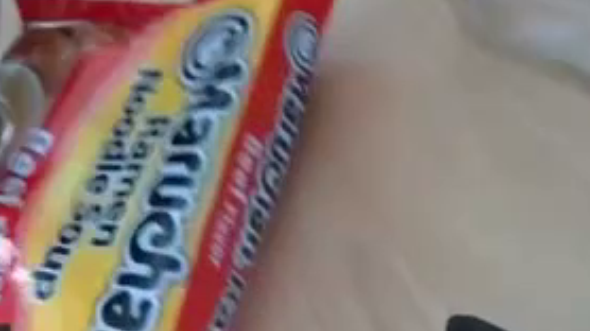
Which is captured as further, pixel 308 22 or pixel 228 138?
pixel 308 22

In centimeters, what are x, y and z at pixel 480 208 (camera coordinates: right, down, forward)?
(3.8, 1.0, 15.4)

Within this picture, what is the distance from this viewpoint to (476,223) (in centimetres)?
15.3

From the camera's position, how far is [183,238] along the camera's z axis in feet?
0.511

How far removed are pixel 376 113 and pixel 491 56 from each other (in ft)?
0.097

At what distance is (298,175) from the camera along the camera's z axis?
0.622 feet

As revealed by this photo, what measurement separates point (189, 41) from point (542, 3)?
8.6 centimetres

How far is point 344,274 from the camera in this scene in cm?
16.3

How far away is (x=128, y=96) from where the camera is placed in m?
0.189

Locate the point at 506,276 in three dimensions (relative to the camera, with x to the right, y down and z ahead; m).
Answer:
(0.041, 0.022, 0.143)

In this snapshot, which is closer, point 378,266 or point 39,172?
point 378,266

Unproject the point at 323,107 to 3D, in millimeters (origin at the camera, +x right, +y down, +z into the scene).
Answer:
(7, -16, 199)

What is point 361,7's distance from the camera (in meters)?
0.213

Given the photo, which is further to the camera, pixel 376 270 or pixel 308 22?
pixel 308 22

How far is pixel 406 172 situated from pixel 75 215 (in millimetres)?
82

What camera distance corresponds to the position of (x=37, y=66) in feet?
0.694

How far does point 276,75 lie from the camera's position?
7.04 inches

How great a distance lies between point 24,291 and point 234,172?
6.1cm

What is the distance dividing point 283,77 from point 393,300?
2.49 inches

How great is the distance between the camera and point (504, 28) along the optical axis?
0.179m

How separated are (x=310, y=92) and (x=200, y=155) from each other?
0.050 metres
